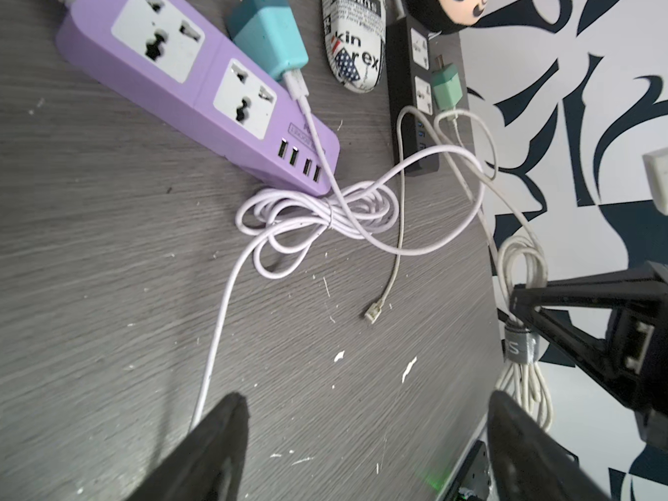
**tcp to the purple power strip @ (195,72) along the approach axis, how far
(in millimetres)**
125 mm

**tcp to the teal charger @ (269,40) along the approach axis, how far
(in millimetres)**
164 mm

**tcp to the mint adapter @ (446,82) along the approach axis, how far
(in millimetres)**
391 mm

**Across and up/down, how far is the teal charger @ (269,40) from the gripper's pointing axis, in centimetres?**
5.4 cm to the left and 9.1 cm up

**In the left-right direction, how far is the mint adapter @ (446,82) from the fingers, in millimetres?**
110 mm to the right

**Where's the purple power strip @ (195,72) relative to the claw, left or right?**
Left

